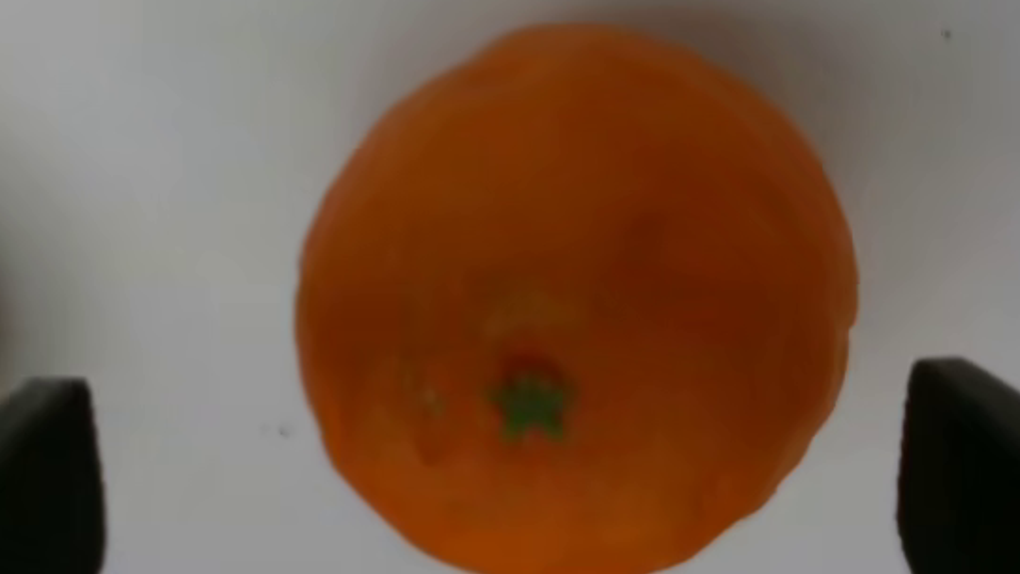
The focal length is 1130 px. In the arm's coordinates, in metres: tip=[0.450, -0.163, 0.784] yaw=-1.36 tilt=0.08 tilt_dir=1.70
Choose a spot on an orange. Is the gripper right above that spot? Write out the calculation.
Orange: pixel (578, 294)
Where the gripper would land: (505, 380)
Offset right in the image ≈ 0.008 m
Offset up in the image ≈ 0.008 m
Image right, in the arm's axes = (cos(yaw), sin(yaw)) = (cos(-1.36), sin(-1.36)) = (0.209, -0.978)
Image up, in the arm's axes = (-sin(yaw), cos(yaw)) = (0.978, 0.209)
Move = offset right × image right + offset up × image up = 0.008 × (0.209, -0.978) + 0.008 × (0.978, 0.209) = (0.009, -0.006) m
Target = tip + move = (0.450, -0.163) + (0.009, -0.006) = (0.459, -0.169) m
Distance to move = √(0.009² + (-0.006)²) = 0.011 m
Lined up (within 0.02 m)? 0.011 < 0.02, so yes
